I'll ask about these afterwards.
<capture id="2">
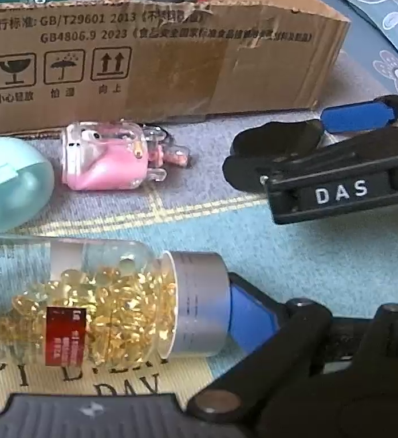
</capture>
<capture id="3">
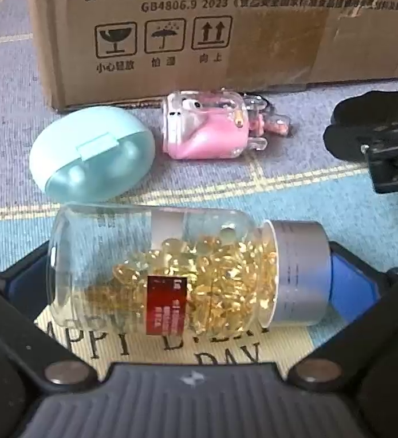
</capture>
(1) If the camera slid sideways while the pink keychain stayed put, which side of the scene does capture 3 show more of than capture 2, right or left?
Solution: left
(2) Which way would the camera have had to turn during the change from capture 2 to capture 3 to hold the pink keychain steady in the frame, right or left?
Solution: right
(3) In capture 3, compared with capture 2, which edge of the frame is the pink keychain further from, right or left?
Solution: left
